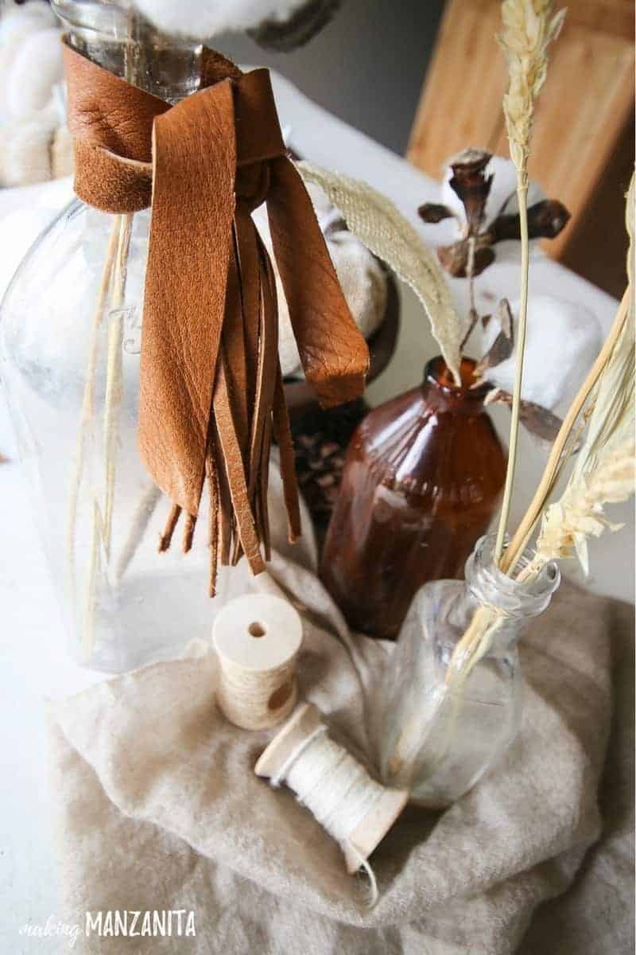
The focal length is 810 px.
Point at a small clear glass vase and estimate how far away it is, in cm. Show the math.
Location: (452, 691)
Opposite edges: (414, 801), (492, 536)
Apparent span = sqrt((492 - 414)**2 + (801 - 536)**2) = 276 px
Physical span ~ 9.0 cm
Distance = focal length * physical span / apparent span = 810 * 9.0 / 276 = 26.4 cm
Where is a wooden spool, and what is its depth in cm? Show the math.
Location: (374, 816)
Opposite edges: (280, 730), (381, 840)
Apparent span = sqrt((381 - 280)**2 + (840 - 730)**2) = 149 px
Physical span ~ 4.8 cm
Distance = focal length * physical span / apparent span = 810 * 4.8 / 149 = 26.1 cm
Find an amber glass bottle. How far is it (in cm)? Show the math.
Location: (411, 498)
Opposite edges: (354, 629), (472, 361)
Apparent span = sqrt((472 - 354)**2 + (629 - 361)**2) = 293 px
Physical span ~ 10.8 cm
Distance = focal length * physical span / apparent span = 810 * 10.8 / 293 = 29.9 cm
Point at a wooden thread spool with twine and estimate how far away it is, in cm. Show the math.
Location: (333, 787)
Opposite edges: (283, 726), (377, 898)
Apparent span = sqrt((377 - 283)**2 + (898 - 726)**2) = 196 px
Physical span ~ 6.3 cm
Distance = focal length * physical span / apparent span = 810 * 6.3 / 196 = 26.0 cm
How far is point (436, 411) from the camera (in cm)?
28.6
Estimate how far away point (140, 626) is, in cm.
30.9
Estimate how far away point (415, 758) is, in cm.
27.4
